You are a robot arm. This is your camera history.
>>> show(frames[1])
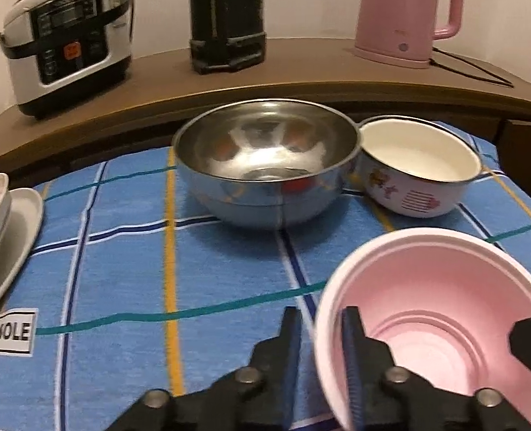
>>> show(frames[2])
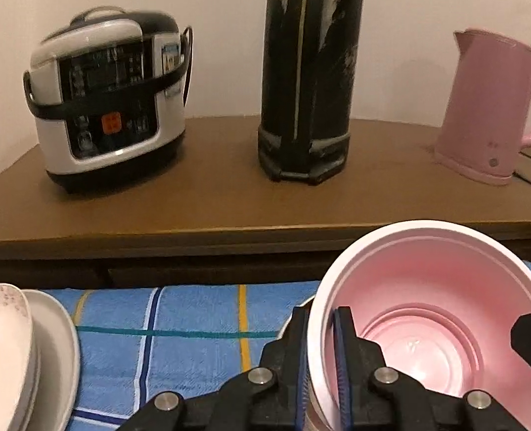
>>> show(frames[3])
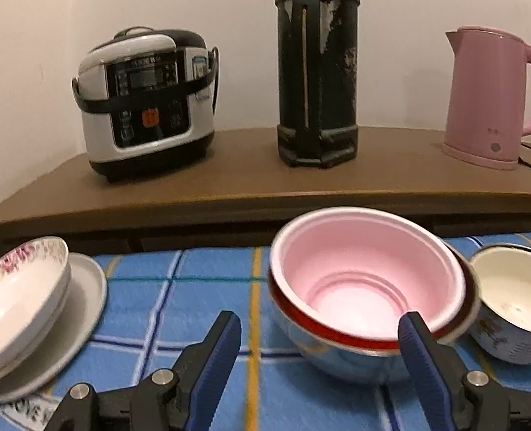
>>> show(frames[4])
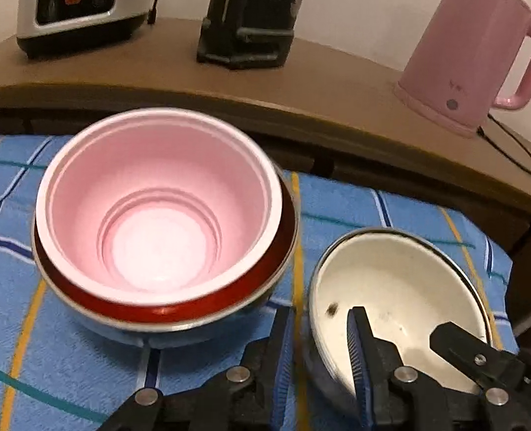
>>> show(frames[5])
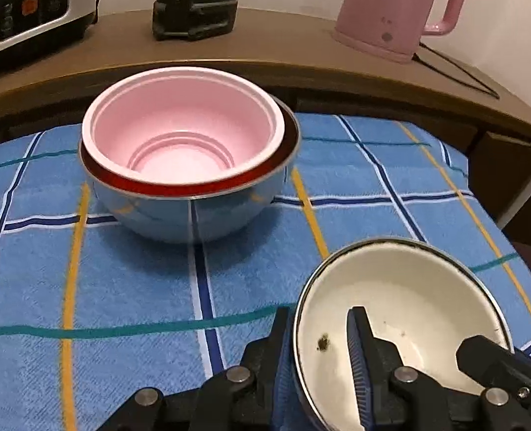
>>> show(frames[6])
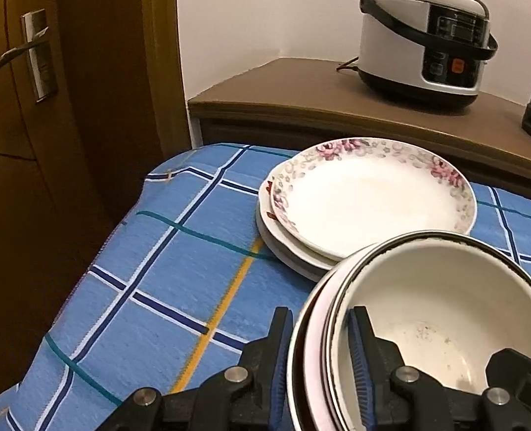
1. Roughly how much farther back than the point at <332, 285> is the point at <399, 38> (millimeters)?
Around 239 mm.
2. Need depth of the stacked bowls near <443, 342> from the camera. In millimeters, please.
Around 123 mm.
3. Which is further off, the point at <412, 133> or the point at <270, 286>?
The point at <412, 133>.
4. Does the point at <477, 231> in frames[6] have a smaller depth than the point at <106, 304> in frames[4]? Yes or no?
No.
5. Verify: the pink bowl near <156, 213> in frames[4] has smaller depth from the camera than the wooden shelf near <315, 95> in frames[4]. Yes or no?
Yes.
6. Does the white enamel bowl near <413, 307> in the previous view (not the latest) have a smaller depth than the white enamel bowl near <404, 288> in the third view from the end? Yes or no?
Yes.
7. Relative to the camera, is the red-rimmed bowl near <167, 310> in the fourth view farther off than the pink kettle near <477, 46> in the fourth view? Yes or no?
No.
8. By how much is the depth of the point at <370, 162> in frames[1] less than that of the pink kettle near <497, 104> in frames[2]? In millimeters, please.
113 mm.
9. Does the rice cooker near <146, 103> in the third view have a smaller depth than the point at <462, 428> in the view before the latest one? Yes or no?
No.
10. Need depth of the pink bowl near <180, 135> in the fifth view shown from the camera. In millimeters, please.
Around 213 mm.
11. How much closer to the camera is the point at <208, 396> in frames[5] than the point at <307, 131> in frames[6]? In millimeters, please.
340 mm.
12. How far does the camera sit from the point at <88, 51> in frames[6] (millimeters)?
Around 359 mm.
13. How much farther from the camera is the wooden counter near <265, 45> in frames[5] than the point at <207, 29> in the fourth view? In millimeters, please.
50 mm.
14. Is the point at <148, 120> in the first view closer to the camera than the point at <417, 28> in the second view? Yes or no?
Yes.
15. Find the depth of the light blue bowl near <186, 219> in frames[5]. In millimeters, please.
Around 132 mm.
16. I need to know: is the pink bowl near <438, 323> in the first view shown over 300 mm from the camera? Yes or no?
No.
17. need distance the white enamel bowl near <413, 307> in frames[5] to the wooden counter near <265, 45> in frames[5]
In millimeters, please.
Around 333 mm.
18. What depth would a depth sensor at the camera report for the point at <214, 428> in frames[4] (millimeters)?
Around 57 mm.
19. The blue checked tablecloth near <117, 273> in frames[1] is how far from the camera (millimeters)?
Around 189 mm.
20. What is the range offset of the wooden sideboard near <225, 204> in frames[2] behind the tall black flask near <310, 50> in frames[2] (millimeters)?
Around 53 mm.
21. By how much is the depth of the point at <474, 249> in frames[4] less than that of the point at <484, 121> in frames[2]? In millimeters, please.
95 mm.
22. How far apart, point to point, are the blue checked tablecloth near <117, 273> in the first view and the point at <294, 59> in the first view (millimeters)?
Around 403 mm.
